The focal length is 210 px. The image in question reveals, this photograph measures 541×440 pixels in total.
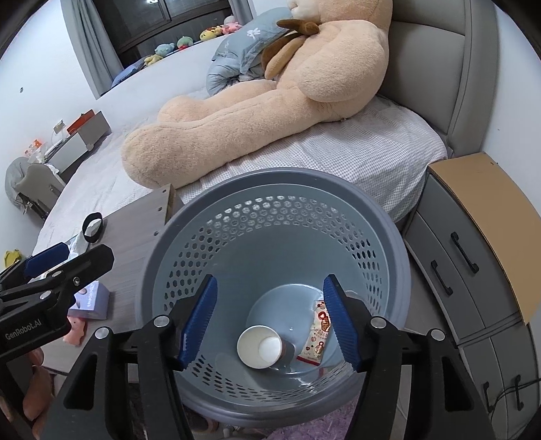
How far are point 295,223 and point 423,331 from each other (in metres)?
0.676

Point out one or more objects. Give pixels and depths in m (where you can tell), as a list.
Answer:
- purple rug (304,435)
- grey perforated bin (279,181): 0.258 m
- white paper cup (259,347): 0.297 m
- small snack wrapper (318,333): 0.326 m

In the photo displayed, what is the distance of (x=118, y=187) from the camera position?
0.632m

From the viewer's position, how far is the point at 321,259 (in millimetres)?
322

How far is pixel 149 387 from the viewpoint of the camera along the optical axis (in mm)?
39

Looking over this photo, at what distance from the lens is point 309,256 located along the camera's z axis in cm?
33.4

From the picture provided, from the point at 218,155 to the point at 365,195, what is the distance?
1.254ft

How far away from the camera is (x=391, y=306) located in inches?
5.07

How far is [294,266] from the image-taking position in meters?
0.369

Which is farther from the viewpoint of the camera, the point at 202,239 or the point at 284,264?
the point at 284,264

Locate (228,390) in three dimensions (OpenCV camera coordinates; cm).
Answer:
(-3.9, 15.8, 15.0)

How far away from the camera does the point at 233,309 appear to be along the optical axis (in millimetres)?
358

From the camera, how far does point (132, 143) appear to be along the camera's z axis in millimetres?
378

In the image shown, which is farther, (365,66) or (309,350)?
(365,66)

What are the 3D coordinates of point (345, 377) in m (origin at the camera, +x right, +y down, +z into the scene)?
(0.050, 0.105, 0.108)

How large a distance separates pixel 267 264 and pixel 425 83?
71.9cm

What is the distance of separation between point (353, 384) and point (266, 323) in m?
0.300

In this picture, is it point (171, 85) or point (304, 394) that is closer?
point (304, 394)
